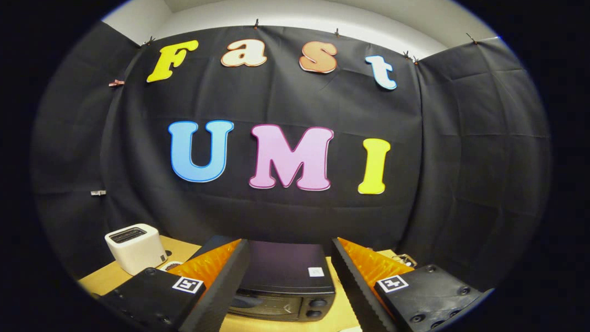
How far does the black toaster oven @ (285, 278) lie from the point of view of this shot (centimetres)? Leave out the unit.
29.9
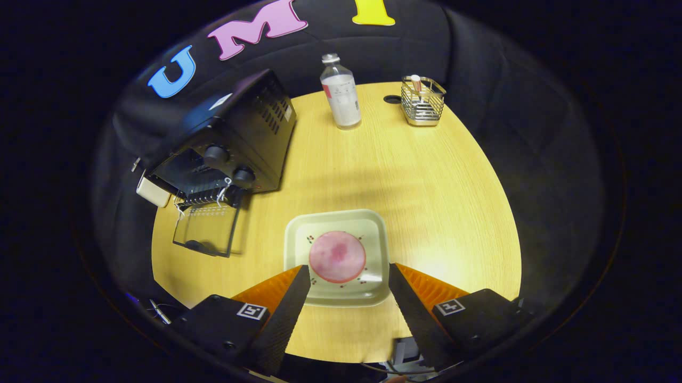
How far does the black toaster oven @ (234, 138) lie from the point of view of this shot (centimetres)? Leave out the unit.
17.6
